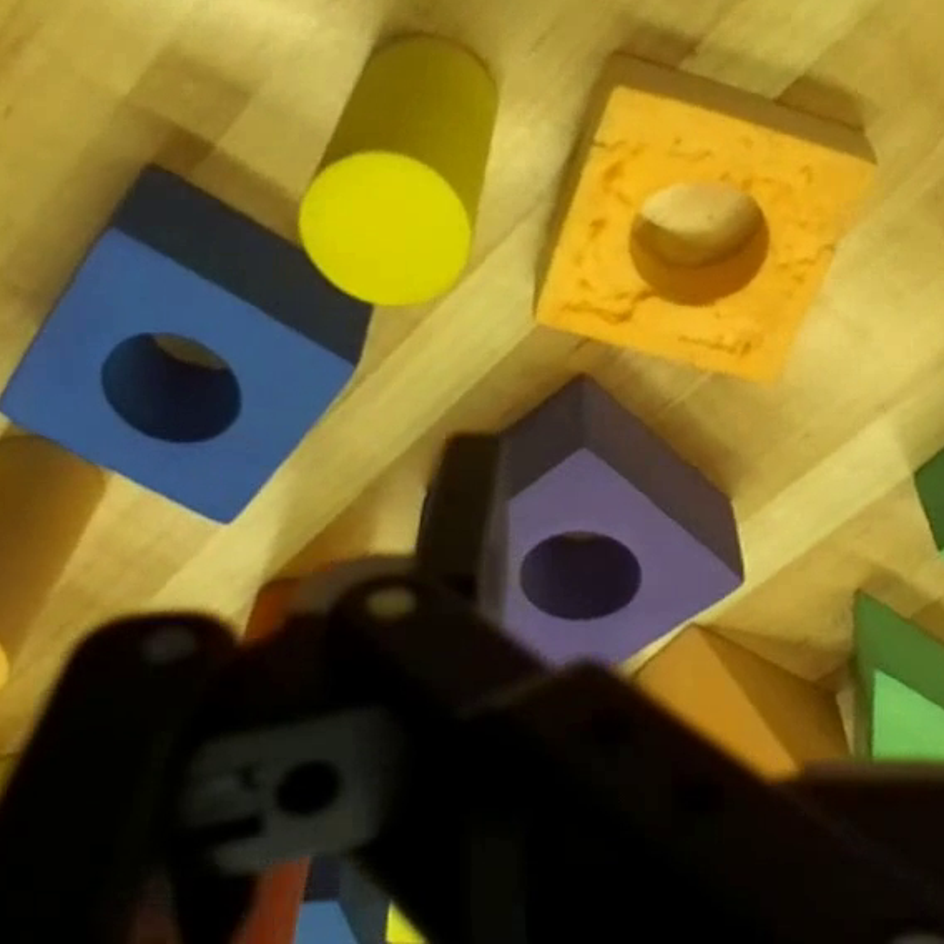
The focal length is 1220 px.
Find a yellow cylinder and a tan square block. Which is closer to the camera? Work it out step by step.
Yellow cylinder: at (401, 177), depth ≈ 26.1 cm
Tan square block: at (798, 235), depth ≈ 32.9 cm
Depths: 26.1 < 32.9
Closer to the camera: yellow cylinder
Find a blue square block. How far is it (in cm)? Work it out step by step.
Location: (283, 396)
Endpoints: (121, 476), (267, 230)
Size in pixels = √((267 − 121)² + (476 − 230)²) = 286 px
True size ≈ 8.3 cm
Distance = focal length × true size ÷ size in pixels = 1220 × 8.3 ÷ 286 = 35.4 cm
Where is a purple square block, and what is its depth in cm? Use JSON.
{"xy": [672, 562], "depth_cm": 37.4}
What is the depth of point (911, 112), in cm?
33.2
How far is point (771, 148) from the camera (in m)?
0.315
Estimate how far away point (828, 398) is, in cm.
38.7
